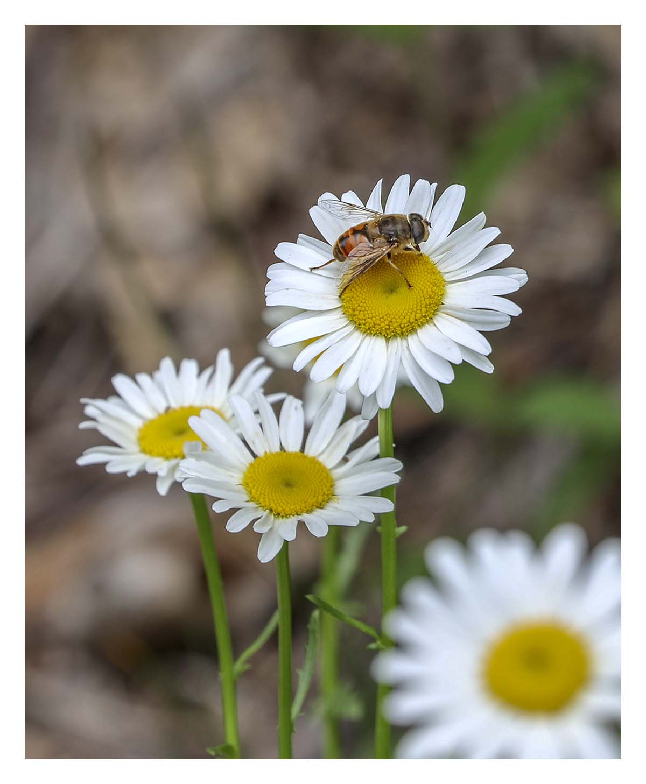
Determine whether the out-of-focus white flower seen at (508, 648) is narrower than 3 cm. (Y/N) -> N.
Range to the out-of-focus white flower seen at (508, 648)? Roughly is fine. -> 23 cm, roughly.
